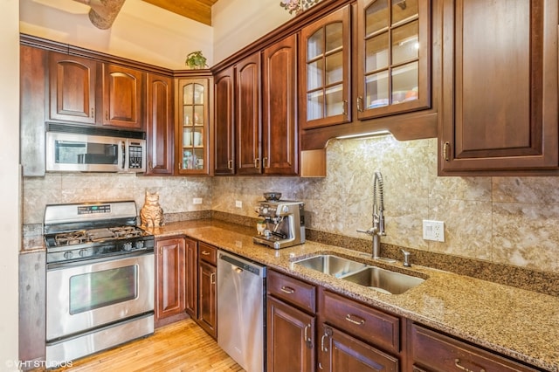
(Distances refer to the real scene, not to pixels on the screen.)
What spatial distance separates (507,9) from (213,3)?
3.58 meters

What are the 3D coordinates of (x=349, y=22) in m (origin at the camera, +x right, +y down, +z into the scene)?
(0.42, -0.98, 1.73)

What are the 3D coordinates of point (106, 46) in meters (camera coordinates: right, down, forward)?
(-1.81, -1.46, 3.03)

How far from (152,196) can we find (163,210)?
0.27 meters

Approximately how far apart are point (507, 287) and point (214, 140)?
2658 millimetres

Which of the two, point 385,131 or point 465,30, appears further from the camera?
point 385,131

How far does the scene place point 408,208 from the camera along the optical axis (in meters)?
1.82

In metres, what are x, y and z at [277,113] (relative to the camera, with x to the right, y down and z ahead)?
(-0.02, -0.57, 2.28)

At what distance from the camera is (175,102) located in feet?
10.1

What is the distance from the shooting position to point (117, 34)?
10.2ft

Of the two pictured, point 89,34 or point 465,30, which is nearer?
point 465,30

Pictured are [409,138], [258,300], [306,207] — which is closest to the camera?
[409,138]

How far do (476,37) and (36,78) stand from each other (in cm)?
304

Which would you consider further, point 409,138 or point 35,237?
point 35,237

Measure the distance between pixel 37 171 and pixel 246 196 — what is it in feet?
6.04

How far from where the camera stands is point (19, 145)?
2268 mm

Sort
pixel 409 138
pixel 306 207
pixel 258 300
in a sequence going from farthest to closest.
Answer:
pixel 306 207, pixel 258 300, pixel 409 138

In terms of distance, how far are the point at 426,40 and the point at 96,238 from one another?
108 inches

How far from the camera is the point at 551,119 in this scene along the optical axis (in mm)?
1045

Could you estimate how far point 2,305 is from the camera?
77.5 inches

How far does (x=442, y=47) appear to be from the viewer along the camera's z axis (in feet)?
4.42

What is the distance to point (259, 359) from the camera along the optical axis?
6.48ft

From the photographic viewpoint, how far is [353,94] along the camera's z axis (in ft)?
5.67
